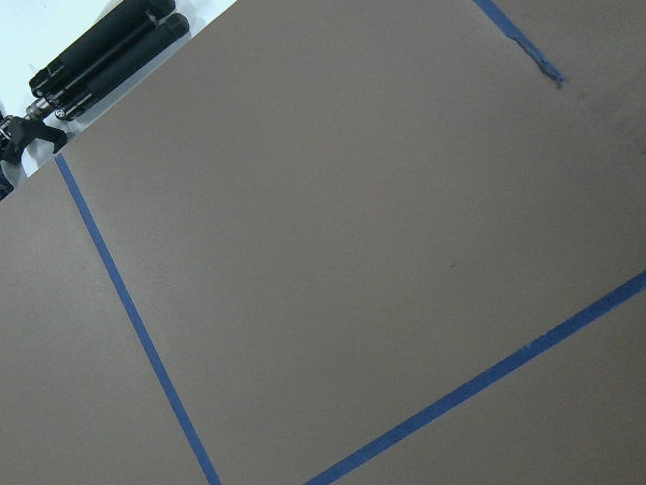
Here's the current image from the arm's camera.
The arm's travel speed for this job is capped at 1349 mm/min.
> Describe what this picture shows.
A plain brownish-grey surface is marked with straight blue strips, and a black jointed object with thick rod-like parts lies on a white area in the top left corner.
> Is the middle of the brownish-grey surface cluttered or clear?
It is clear, apart from a few tiny marks.
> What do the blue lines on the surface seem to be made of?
They seem to be made of adhesive tape.
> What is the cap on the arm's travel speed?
The cap is 1349 mm/min.
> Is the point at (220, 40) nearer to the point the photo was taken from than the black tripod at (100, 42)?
Yes.
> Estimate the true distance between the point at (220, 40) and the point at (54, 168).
217 mm.
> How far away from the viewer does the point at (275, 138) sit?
442 mm.
